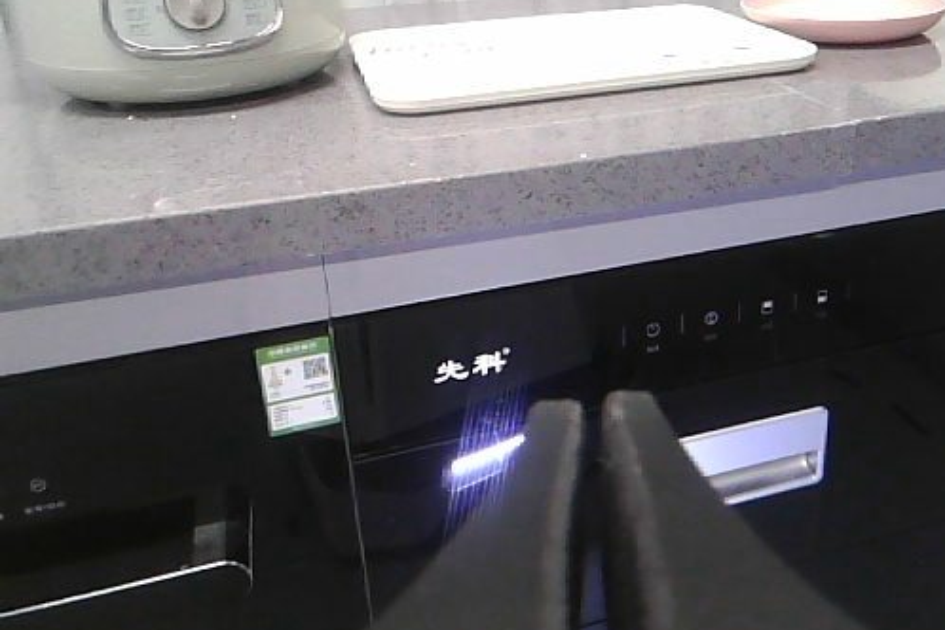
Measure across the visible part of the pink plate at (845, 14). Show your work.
Physical size ~ 17.8 cm
Opposite edges: (744, 14), (942, 14)
Size in the image = 942 - 744 = 198 px
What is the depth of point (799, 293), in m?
0.715
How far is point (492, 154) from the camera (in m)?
0.616
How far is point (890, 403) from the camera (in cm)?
78.8
